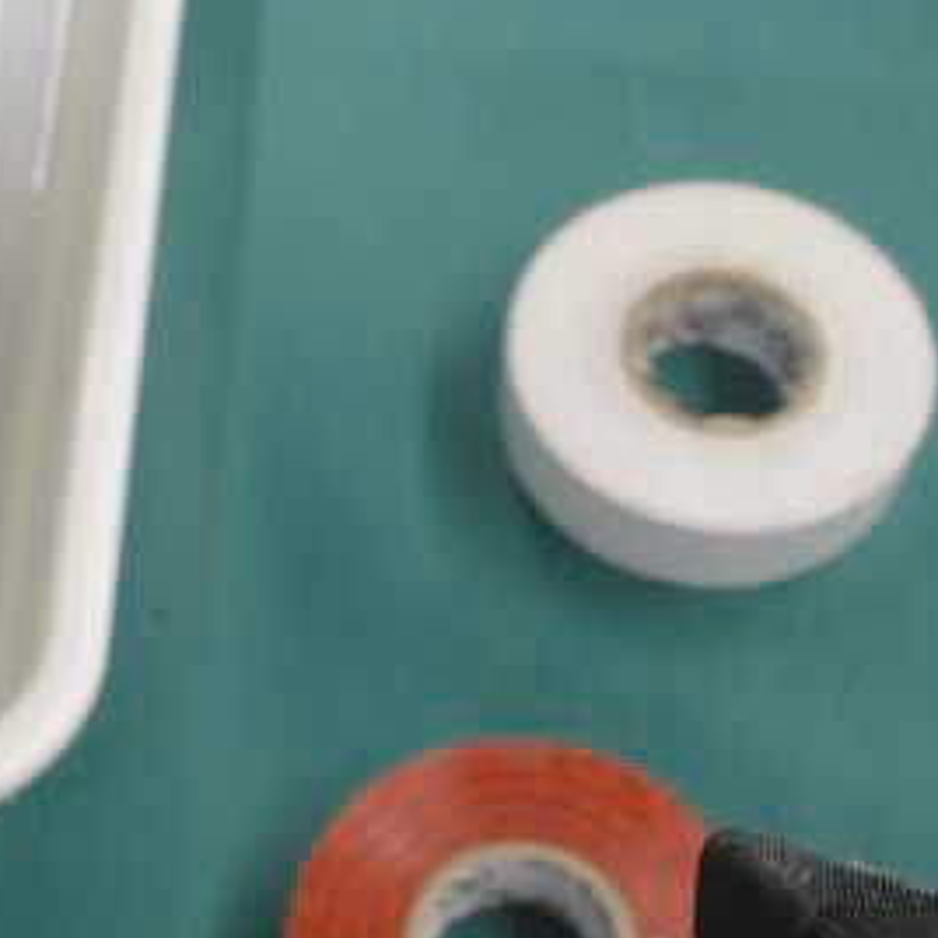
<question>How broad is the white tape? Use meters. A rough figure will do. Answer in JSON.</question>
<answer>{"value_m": 0.08}</answer>
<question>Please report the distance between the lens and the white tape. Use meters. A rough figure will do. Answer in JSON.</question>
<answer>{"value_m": 0.39}</answer>
